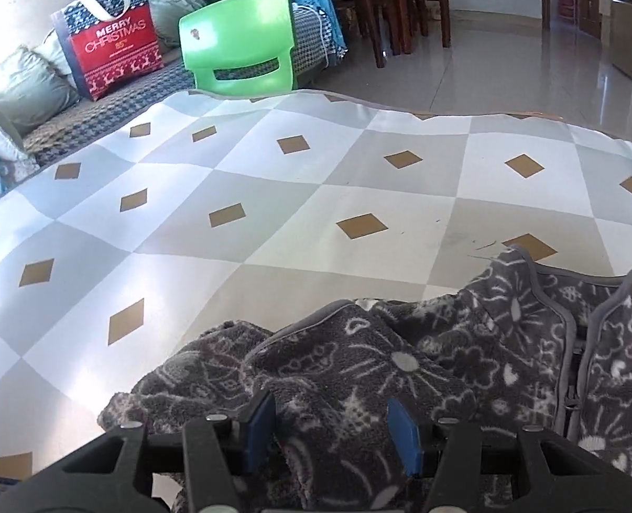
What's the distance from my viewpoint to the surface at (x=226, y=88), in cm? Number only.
85

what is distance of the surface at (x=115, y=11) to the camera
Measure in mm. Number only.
723

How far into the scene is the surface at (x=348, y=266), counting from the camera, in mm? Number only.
341

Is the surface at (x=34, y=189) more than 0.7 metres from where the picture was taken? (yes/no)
no

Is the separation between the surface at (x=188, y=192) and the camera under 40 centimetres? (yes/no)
no

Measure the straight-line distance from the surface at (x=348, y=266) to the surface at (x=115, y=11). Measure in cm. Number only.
90

